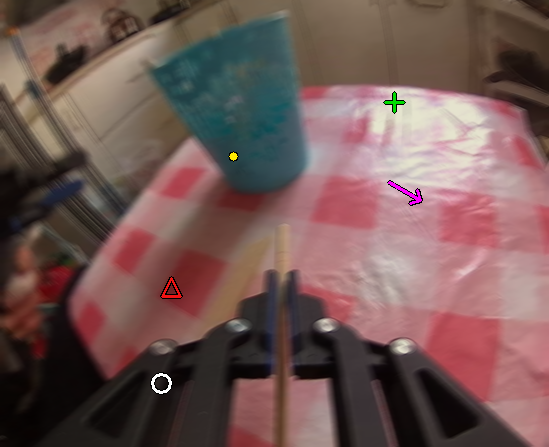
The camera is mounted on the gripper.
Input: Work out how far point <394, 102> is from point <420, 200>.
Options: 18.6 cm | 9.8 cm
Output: 18.6 cm
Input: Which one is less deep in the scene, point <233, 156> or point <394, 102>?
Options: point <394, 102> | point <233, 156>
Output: point <233, 156>
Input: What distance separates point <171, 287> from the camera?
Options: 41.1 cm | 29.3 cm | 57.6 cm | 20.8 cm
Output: 20.8 cm
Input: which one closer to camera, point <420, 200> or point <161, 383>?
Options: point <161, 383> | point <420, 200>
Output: point <161, 383>
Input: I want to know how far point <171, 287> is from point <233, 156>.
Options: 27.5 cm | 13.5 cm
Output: 13.5 cm
